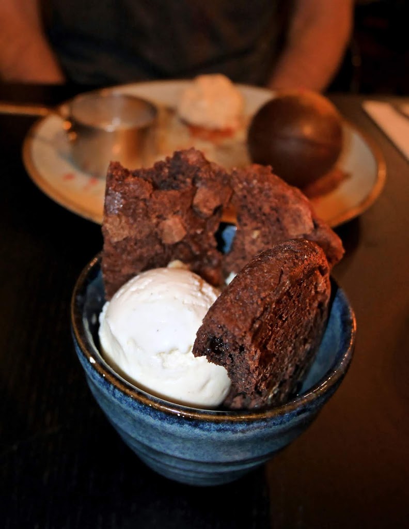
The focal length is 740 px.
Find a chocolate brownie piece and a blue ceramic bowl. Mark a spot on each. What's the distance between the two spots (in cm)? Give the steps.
Chocolate brownie piece: at (269, 323), depth: about 28.8 cm
Blue ceramic bowl: at (195, 428), depth: about 28.5 cm
Offset in the image plane: about 4.9 cm
Depth offset = 28.8 - 28.5 = 0.3 cm
Total distance = sqrt(offset in the image plane^2 + depth offset^2) = sqrt(4.9^2 + 0.3^2) = 4.9 cm
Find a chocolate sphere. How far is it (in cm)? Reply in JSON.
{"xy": [297, 136], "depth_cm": 51.3}
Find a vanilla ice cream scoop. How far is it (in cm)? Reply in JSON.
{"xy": [162, 336], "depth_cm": 30.8}
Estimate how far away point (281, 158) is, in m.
0.518
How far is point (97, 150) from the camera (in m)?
0.546
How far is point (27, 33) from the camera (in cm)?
73.0
